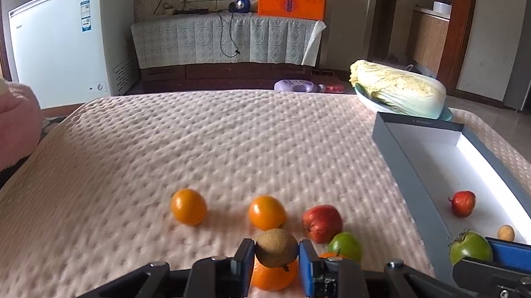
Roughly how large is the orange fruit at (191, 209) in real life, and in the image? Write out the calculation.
True size ≈ 3.5 cm
Endpoints: (175, 193), (202, 220)
Size in pixels = √((202 − 175)² + (220 − 193)²) = 38 px
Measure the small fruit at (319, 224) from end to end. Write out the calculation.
True size ≈ 3.4 cm
Endpoints: (304, 232), (339, 215)
Size in pixels = √((339 − 304)² + (232 − 215)²) = 39 px
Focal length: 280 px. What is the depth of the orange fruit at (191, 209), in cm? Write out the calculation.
Depth = focal length × true size ÷ size in pixels = 280 × 3.5 ÷ 38 = 25.8 cm
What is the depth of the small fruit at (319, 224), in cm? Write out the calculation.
Depth = focal length × true size ÷ size in pixels = 280 × 3.4 ÷ 39 = 24.4 cm
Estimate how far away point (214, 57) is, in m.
1.61
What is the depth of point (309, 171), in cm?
33.0
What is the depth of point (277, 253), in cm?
14.1
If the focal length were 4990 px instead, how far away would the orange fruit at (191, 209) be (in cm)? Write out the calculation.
Depth = focal length × true size ÷ size in pixels = 4990 × 3.5 ÷ 38 = 459.6 cm
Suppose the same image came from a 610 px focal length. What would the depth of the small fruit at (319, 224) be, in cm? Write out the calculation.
Depth = focal length × true size ÷ size in pixels = 610 × 3.4 ÷ 39 = 53.2 cm
